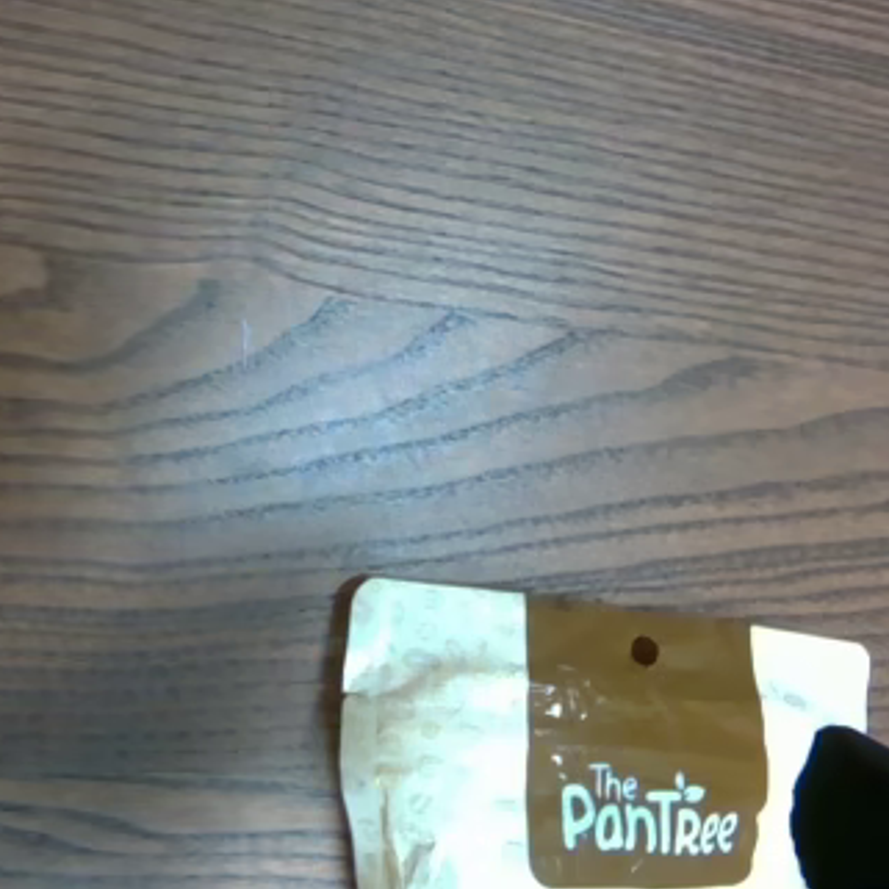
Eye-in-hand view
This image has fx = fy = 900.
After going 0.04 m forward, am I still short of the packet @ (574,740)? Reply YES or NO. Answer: YES
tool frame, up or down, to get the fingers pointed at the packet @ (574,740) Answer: down
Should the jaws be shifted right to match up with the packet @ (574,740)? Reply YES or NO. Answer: YES
